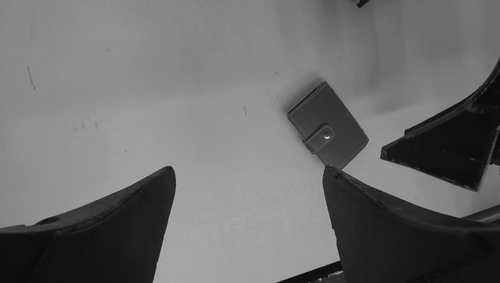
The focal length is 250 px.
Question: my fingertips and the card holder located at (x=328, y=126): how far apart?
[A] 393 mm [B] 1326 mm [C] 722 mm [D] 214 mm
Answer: [D] 214 mm

